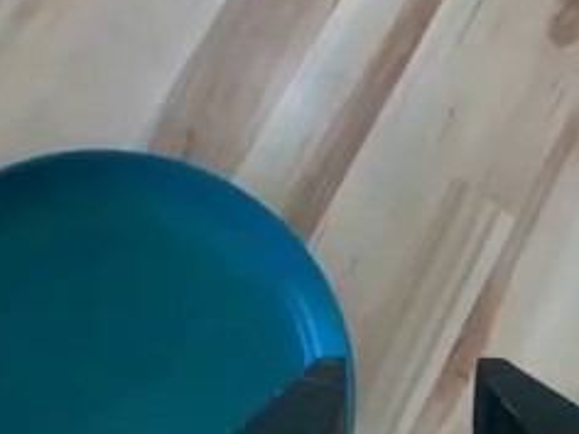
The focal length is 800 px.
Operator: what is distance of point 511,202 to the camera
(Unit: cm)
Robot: 39.8 centimeters
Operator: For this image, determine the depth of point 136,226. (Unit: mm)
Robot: 337 millimeters
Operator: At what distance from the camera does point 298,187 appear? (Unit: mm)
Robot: 371 millimeters
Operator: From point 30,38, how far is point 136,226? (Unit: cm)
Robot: 9.2 centimeters
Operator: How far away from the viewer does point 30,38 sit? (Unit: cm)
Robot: 34.8 centimeters
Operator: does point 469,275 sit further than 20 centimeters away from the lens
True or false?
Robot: true
